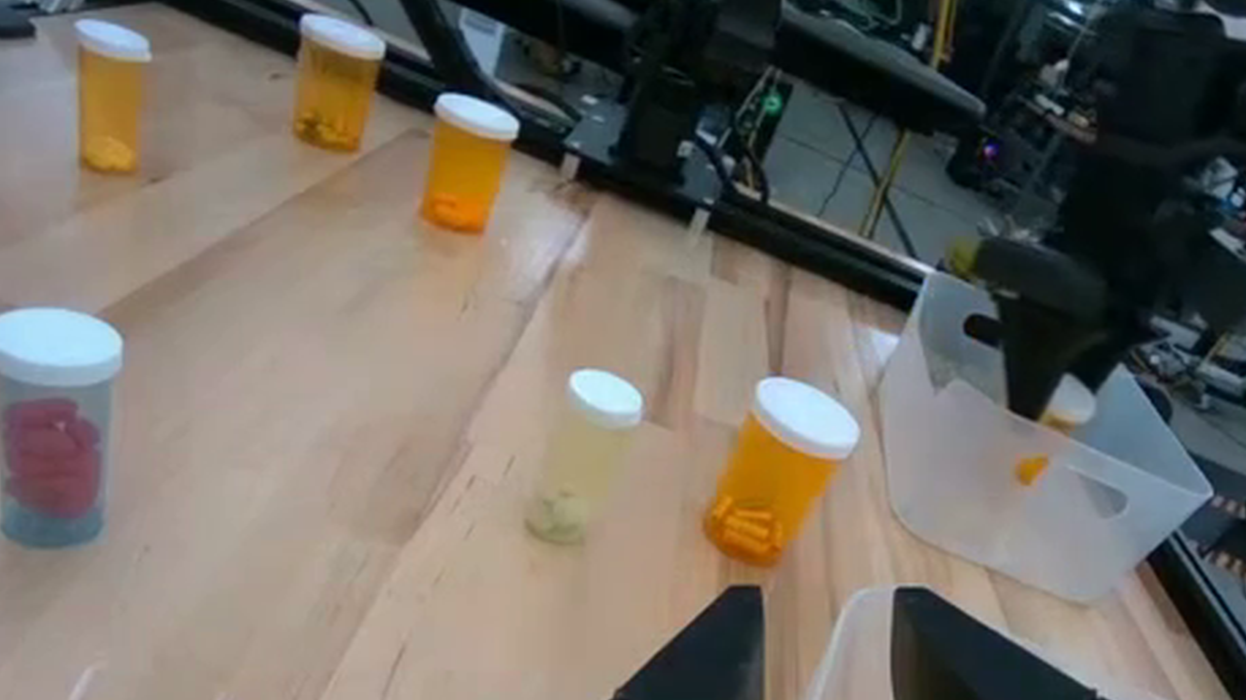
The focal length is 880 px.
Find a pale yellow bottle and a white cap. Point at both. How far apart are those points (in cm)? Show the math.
Pale yellow bottle: at (606, 405), depth ≈ 30.1 cm
White cap: at (50, 345), depth ≈ 21.4 cm
Offset in the image plane ≈ 12.3 cm
Depth offset = 30.1 - 21.4 = 8.7 cm
Straight-line distance = √(offset in the image plane² + depth offset²) = √(12.3² + 8.7²) = 15.1 cm
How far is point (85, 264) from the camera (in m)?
0.350
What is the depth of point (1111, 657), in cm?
43.2
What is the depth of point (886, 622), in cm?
37.6
